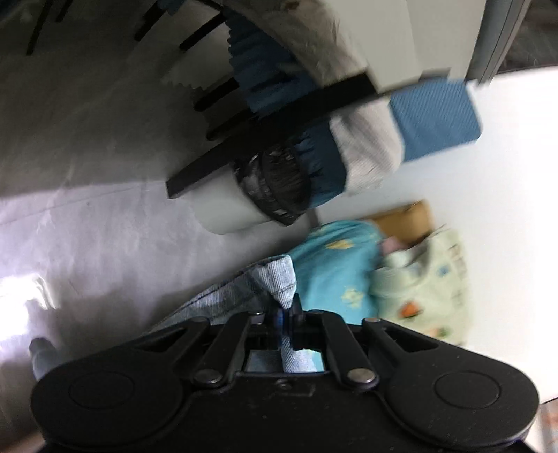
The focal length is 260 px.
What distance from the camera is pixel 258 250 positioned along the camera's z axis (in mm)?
889

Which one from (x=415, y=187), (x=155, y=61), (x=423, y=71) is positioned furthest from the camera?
(x=415, y=187)

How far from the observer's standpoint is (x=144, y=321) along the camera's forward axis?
49.7 cm

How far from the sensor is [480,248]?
87.2 cm

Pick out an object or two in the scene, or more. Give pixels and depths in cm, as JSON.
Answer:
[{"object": "cardboard box", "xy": [404, 216], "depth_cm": 88.7}, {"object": "grey floor", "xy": [87, 174], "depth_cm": 43.6}]

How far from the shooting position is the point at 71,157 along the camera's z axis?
15.84 inches

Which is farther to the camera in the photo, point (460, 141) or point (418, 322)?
point (460, 141)

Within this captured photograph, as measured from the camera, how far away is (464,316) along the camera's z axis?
63.4cm

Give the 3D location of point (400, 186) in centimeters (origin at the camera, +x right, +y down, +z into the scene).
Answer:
(46.6, -21.7, 96.7)

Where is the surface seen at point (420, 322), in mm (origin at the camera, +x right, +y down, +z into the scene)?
(313, 191, 522)

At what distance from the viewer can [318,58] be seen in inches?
19.54

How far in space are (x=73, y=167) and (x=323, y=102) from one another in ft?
1.722

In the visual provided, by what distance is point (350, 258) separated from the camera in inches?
22.41

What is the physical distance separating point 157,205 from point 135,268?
170mm

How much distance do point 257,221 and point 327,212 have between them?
1.799ft

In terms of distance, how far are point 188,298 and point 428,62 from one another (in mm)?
683

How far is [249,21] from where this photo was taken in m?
0.529
